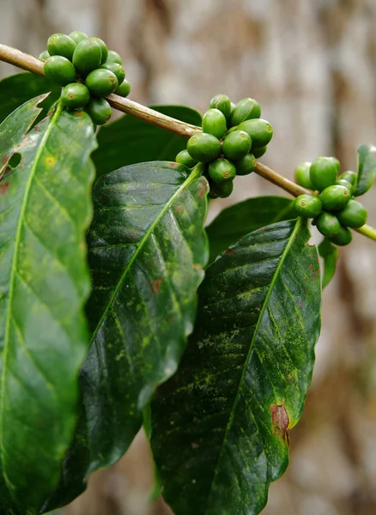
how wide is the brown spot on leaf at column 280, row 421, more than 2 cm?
no
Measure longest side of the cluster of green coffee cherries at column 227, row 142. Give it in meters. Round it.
Roughly 0.04 m at its longest.
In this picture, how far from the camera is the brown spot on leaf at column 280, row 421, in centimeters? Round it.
Maybe 27 cm.
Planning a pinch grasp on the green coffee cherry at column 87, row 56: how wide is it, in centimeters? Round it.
About 1 cm.
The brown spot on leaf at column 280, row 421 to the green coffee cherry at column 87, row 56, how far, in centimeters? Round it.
Around 15 cm, point to point.
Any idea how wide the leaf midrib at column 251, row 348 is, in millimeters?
I'd say 2 mm.
